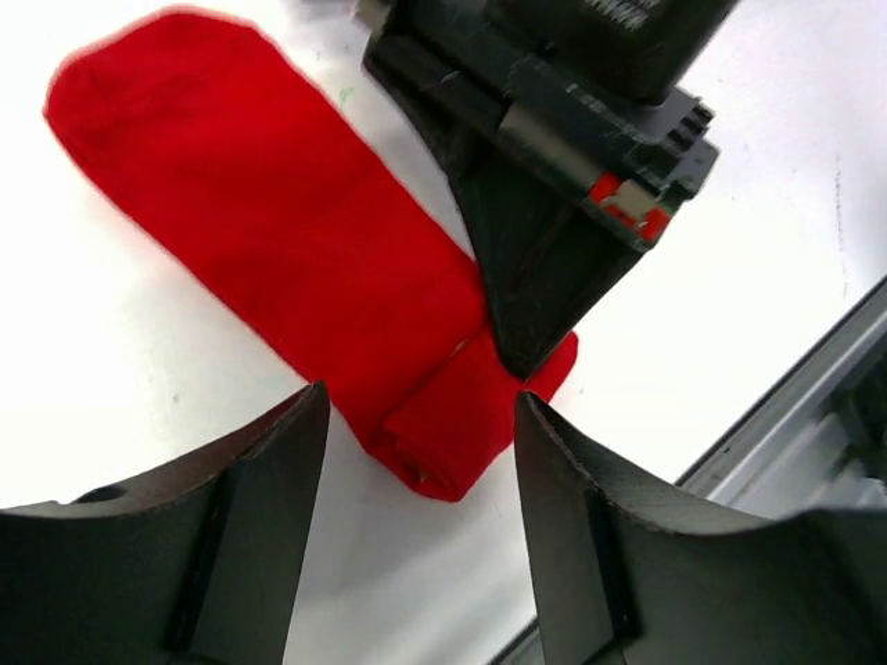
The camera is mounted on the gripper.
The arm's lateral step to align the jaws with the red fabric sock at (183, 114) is 81 millimeters to the left.
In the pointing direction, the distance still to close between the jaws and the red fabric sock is 89 millimeters.
